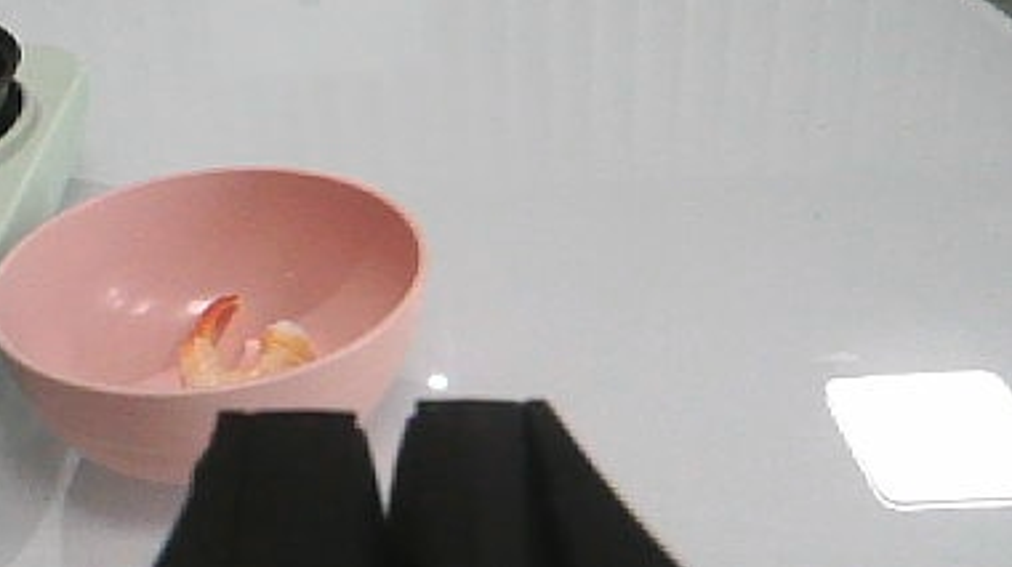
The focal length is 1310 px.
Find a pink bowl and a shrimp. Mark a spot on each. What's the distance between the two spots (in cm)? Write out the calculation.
Pink bowl: at (91, 302), depth ≈ 43.2 cm
Shrimp: at (283, 347), depth ≈ 42.8 cm
Gap across the image ≈ 6.5 cm
Depth gap = 43.2 - 42.8 = 0.4 cm
Straight-line distance = √(gap across the image² + depth gap²) = √(6.5² + 0.4²) = 6.5 cm
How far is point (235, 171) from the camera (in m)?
0.454
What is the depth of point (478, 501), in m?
0.100
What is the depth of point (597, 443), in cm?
40.1
